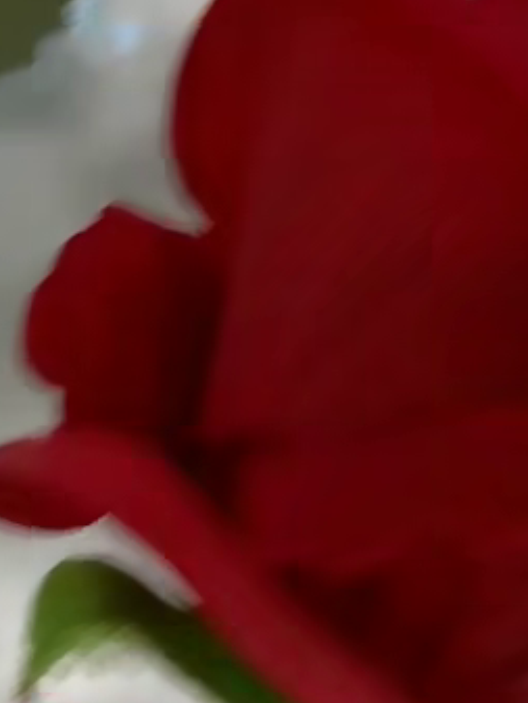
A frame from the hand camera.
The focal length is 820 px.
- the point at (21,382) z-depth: 10.7 cm.
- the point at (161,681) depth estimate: 12.1 cm.
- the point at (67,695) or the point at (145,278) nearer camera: The point at (145,278).
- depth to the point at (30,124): 9.7 cm.
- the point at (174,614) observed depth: 6.7 cm.
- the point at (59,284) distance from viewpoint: 6.8 cm.
